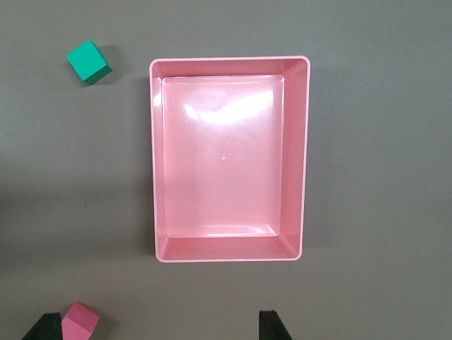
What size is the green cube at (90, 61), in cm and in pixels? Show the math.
True size ≈ 5.2 cm
Edges: (76, 71), (102, 54)
Apparent size = √((102 - 76)² + (71 - 54)²) = 31 px
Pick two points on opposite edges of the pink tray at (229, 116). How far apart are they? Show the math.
True size ≈ 32.6 cm
Edges: (229, 58), (233, 260)
Apparent size = √((233 - 229)² + (260 - 58)²) = 202 px
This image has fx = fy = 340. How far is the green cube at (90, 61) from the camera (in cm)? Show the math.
Depth = focal length × true size / apparent size = 340 × 5.2 / 31 = 57.0 cm
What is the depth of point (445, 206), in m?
0.632
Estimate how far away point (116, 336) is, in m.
0.698
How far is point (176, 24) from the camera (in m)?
0.583
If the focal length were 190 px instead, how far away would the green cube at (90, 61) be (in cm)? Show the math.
Depth = focal length × true size / apparent size = 190 × 5.2 / 31 = 31.9 cm
